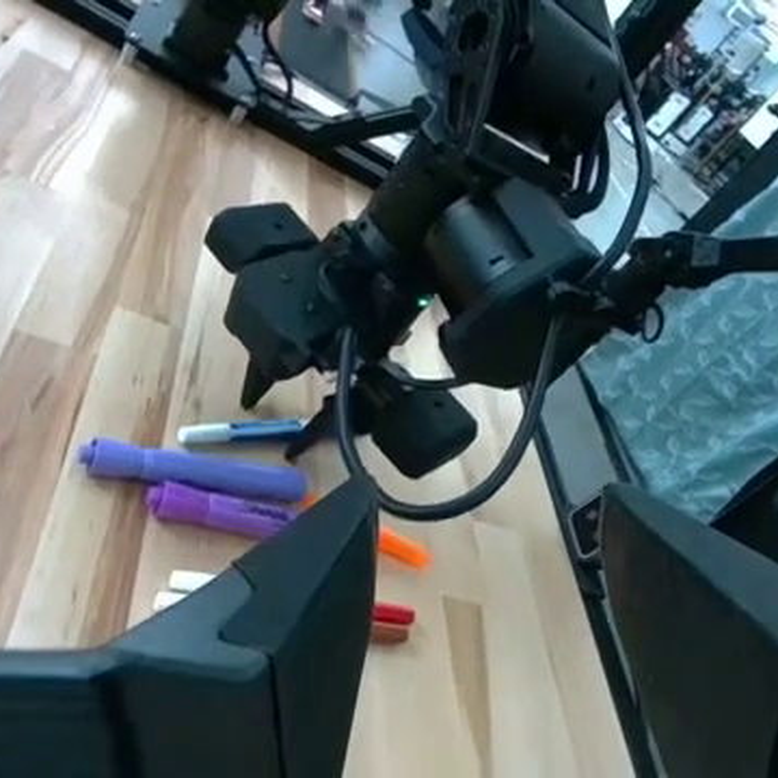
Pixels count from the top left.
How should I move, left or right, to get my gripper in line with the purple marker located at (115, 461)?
Left, that's it.

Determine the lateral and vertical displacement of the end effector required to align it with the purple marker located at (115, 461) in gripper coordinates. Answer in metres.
It's 0.171m to the left and 0.093m down.

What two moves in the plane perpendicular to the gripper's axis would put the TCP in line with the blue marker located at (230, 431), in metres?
Shift 0.132m to the left and 0.102m down.

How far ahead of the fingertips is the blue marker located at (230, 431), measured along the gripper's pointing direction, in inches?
The blue marker located at (230, 431): 10.9in.

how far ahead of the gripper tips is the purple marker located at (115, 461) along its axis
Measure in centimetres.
That'd be 21.6cm.

